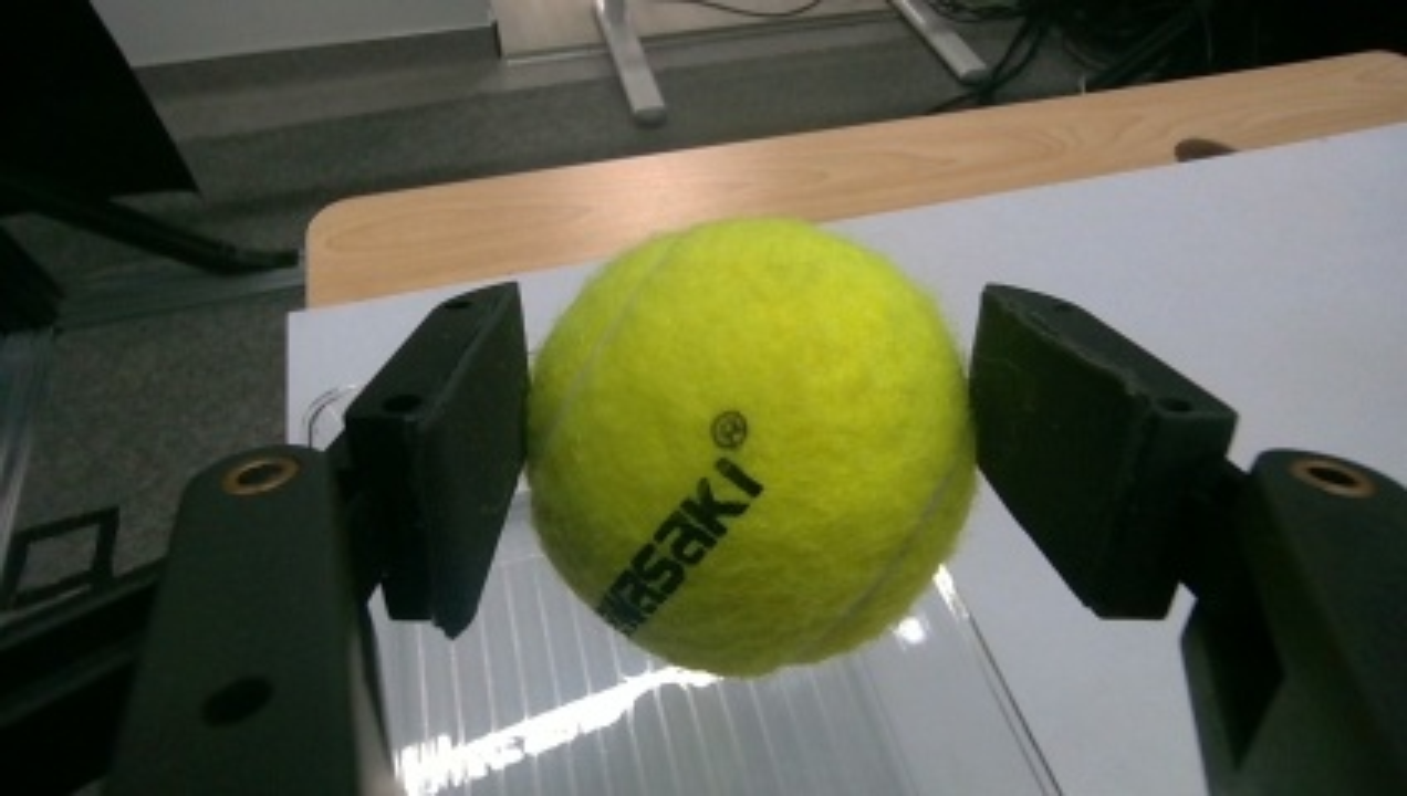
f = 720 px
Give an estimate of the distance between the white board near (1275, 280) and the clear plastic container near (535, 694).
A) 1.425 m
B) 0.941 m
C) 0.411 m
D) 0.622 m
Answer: C
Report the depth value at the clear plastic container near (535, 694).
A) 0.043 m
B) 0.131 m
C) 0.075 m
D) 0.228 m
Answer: D
